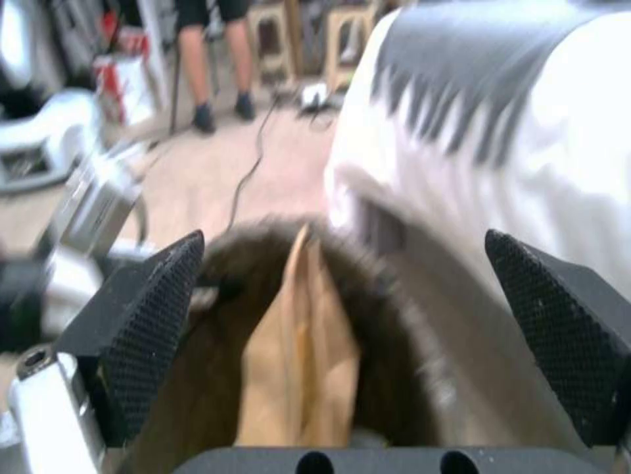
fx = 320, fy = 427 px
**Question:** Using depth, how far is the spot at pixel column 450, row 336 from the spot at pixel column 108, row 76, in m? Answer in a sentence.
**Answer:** The 3D distance between the spot at pixel column 450, row 336 and the spot at pixel column 108, row 76 comes to 1.985 m.

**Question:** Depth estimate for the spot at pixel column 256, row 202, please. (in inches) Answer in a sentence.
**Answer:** The z-distance from the camera to the spot at pixel column 256, row 202 is 51.4 in.

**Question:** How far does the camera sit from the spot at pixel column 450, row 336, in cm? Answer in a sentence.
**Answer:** Along the camera's viewing axis, the spot at pixel column 450, row 336 is 78.7 cm out.

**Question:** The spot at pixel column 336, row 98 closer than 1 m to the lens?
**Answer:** No

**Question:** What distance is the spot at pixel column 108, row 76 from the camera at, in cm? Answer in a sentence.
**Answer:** From the viewpoint of this photo, the spot at pixel column 108, row 76 is 177.8 cm away.

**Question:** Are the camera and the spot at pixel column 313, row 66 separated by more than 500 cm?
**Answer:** No

